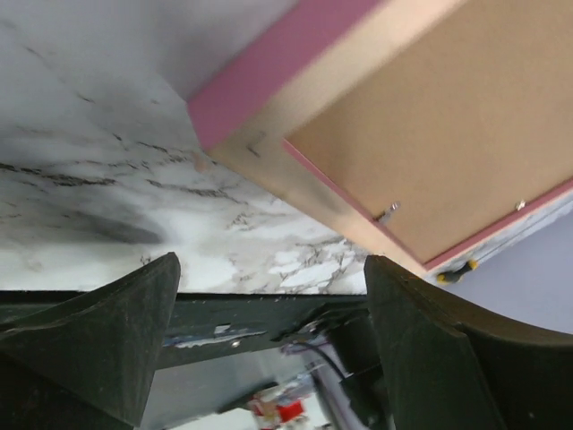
> How far should I advance the hand so its fingertips are level with the brown backing board at column 457, row 132?
1.9 inches.
> Is the brown backing board at column 457, row 132 left or right of the robot hand?
Right.
